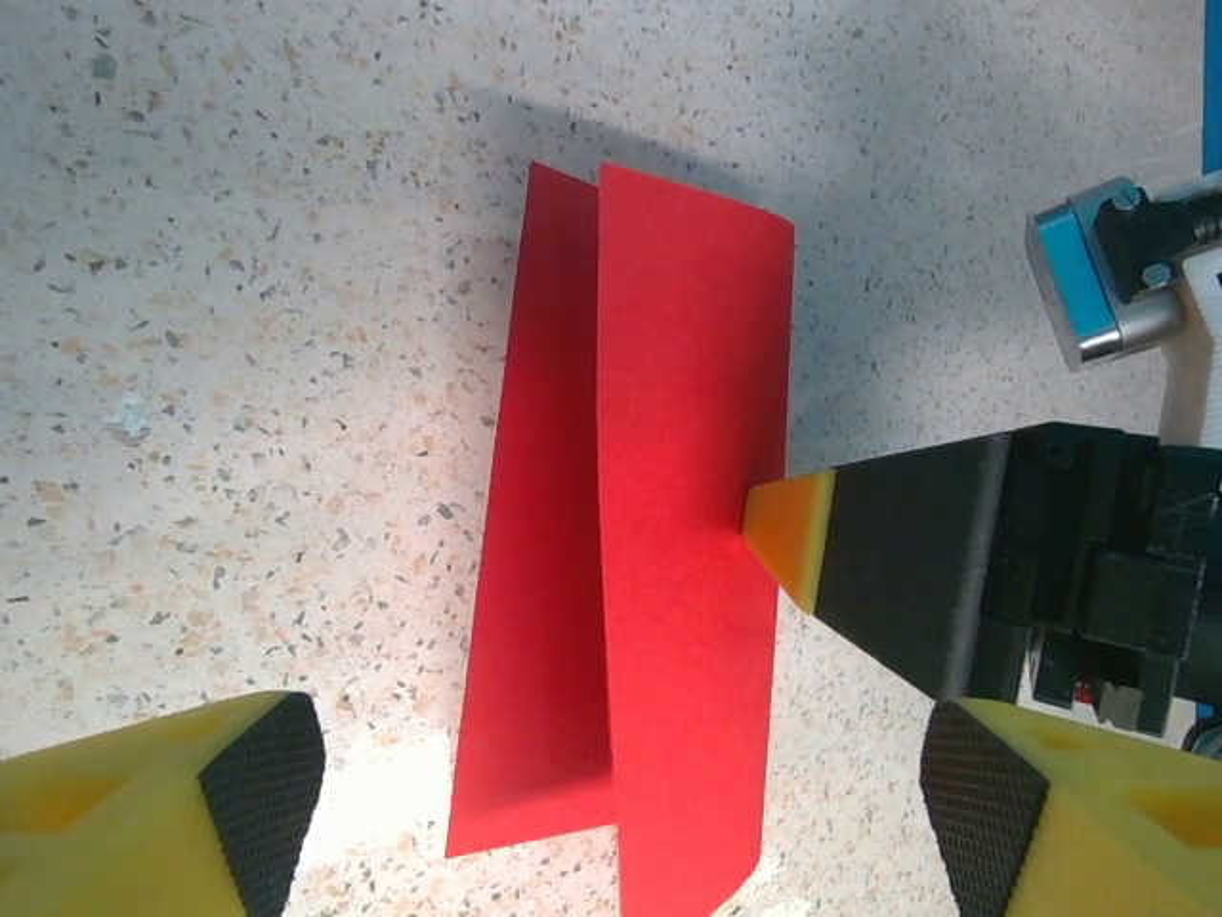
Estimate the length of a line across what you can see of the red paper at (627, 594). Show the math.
True size ≈ 18.8 cm
Edges: (606, 819), (667, 182)
Size in the image = √((667 − 606)² + (819 − 182)²) = 640 px
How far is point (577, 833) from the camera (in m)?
0.222
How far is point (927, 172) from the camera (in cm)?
31.8
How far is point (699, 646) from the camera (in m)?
0.211
